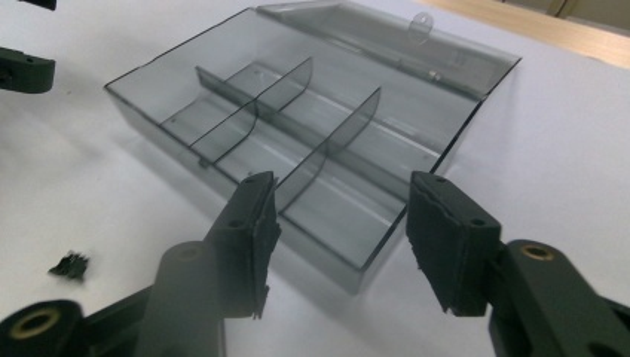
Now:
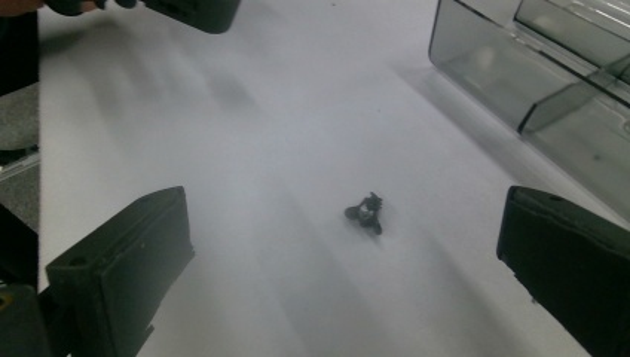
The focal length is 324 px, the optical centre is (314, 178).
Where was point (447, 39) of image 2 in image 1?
[129, 116]
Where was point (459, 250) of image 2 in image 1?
[147, 272]
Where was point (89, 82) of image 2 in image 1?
out of view
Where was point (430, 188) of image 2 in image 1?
[131, 231]
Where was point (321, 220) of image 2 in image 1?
[36, 286]
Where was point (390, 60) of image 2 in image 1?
[113, 133]
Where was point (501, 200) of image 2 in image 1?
[182, 224]
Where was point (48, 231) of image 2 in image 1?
out of view
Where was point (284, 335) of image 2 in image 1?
out of view
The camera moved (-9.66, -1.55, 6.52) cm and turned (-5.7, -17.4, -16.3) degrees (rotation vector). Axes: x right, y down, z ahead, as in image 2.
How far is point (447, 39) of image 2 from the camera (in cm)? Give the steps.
Match in image 1: (129, 116)
Lens distortion: small
With the camera's turn undone = (129, 116) rotated by (5.7, 17.4, 16.3) degrees = (265, 58)
Disparity in x = 265 - 447 = -182 px
Pixels from centre = 265 - 314 = -49 px
Depth = (focal length * move right - pixels from centre * move ahead) / disparity = (324 * (-9.66) - (-49) * 6.52) / (-182) = (-3129.84 - (-319.48)) / (-182) = -2810.36 / (-182) = 15.4 cm
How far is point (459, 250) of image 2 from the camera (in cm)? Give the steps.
Match in image 1: (147, 272)
Lens distortion: small
With the camera's turn undone = (147, 272) rotated by (5.7, 17.4, 16.3) degrees = (246, 199)
Disparity in x = 246 - 459 = -213 px
Pixels from centre = 246 - 314 = -68 px
Depth = (focal length * move right - pixels from centre * move ahead) / disparity = (324 * (-9.66) - (-68) * 6.52) / (-213) = (-3129.84 - (-443.36)) / (-213) = -2686.48 / (-213) = 12.6 cm
